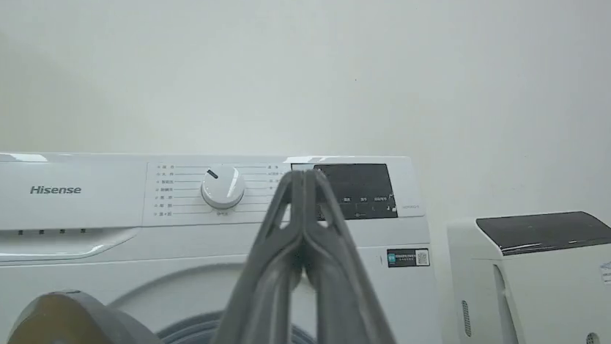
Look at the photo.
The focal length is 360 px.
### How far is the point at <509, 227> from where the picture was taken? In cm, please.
approximately 81.2 centimetres

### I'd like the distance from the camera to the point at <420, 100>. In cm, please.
approximately 106.2 centimetres

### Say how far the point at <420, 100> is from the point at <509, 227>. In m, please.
approximately 0.440 metres

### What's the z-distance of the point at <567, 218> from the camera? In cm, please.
approximately 84.6 centimetres

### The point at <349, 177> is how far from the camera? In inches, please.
approximately 21.0 inches

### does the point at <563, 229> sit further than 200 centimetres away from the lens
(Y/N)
N

